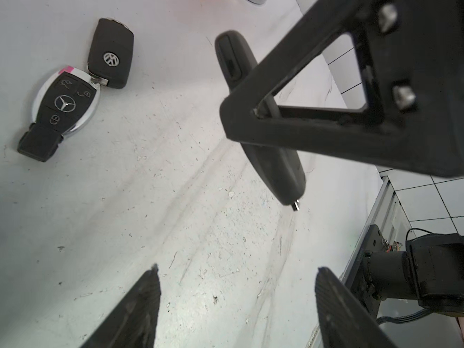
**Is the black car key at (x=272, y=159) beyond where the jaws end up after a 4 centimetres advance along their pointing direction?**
No

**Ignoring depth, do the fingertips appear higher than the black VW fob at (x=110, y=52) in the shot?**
No

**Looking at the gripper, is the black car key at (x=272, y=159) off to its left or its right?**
Right

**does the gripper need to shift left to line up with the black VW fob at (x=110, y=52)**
Yes

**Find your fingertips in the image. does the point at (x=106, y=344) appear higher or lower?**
Lower

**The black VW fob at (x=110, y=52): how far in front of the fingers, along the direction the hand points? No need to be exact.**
Roughly 16 centimetres

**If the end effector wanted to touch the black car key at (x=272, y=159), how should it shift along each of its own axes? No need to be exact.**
2 centimetres right, then 3 centimetres up, then 3 centimetres forward

